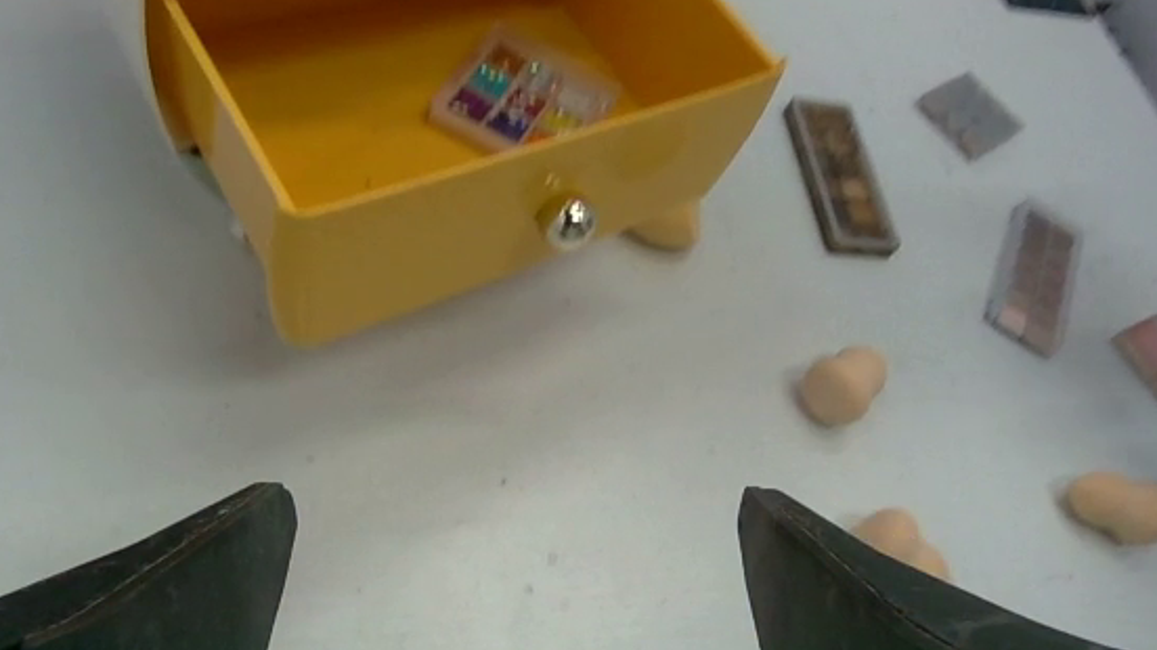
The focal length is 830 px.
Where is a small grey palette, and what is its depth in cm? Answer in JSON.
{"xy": [961, 105], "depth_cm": 64.8}
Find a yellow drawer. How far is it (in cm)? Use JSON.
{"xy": [302, 78], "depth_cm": 36.5}
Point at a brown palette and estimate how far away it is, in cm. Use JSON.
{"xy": [843, 193], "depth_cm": 56.5}
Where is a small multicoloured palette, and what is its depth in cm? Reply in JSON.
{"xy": [1151, 347], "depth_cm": 58.0}
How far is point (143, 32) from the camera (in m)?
0.287
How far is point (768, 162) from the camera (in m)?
0.569
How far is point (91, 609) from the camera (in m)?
0.089
